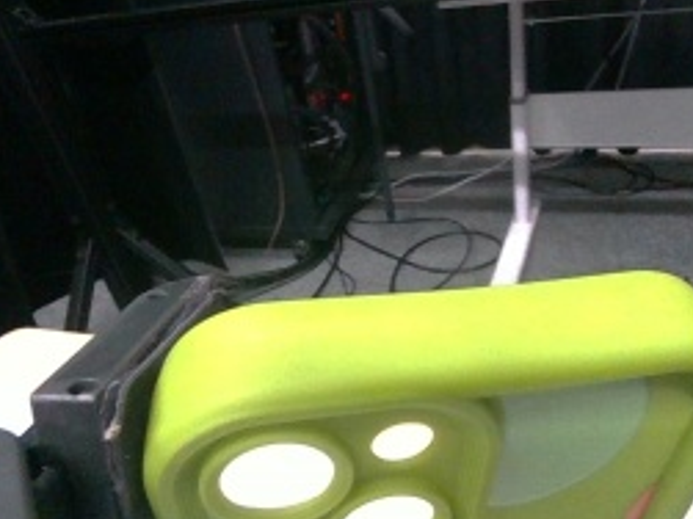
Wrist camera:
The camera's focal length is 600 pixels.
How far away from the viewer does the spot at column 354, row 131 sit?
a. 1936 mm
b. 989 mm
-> a
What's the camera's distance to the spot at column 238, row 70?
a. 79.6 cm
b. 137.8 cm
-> b
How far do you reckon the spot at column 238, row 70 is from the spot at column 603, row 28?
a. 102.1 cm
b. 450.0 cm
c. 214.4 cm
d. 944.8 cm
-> a
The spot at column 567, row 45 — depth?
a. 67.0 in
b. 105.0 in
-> a
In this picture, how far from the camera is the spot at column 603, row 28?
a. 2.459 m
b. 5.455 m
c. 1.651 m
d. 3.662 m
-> c
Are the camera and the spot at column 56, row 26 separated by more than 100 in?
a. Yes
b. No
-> b
